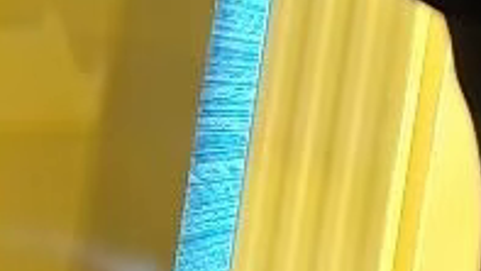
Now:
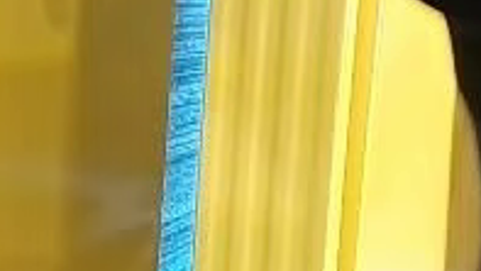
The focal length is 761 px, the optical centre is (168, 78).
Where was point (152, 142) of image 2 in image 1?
[168, 223]
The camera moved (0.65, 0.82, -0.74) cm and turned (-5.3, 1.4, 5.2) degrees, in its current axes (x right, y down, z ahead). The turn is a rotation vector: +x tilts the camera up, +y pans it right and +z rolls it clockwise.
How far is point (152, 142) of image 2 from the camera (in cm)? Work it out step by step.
In image 1: (168, 223)
Lens distortion: small
With the camera's turn undone = (168, 223) rotated by (5.3, -1.4, -5.2) degrees = (159, 151)
Shift in y = 151 - 142 = 9 px, too small to triangulate
Depth ≈ 71.7 cm
